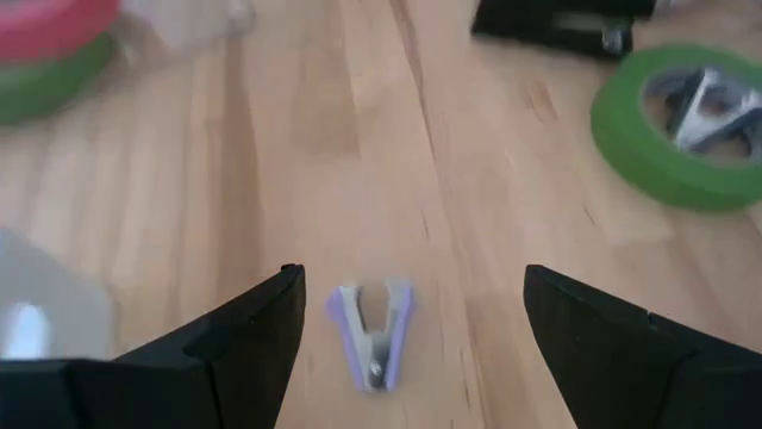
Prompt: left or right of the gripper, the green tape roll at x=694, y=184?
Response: right

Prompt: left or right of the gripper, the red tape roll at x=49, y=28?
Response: left

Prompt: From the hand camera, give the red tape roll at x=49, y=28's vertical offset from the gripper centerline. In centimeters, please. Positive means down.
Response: -8.6

